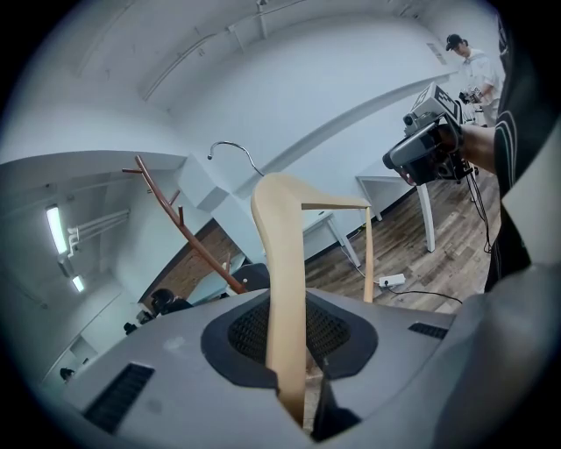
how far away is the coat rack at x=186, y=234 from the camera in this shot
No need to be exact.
Roughly 47 cm.
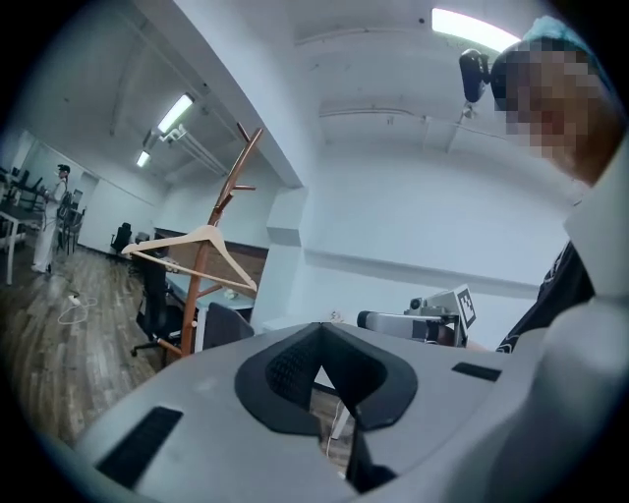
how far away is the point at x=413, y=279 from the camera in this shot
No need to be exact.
Roughly 124 cm.
